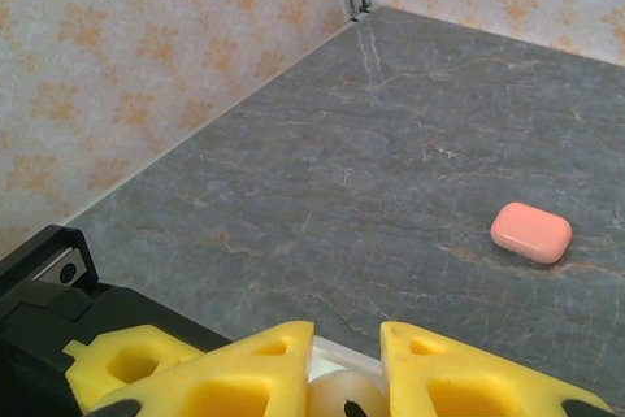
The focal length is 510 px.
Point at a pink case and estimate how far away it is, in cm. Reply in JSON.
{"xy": [532, 233], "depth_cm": 40.8}
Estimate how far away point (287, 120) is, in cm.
63.1
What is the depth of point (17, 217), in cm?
61.8
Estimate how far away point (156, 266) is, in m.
0.498
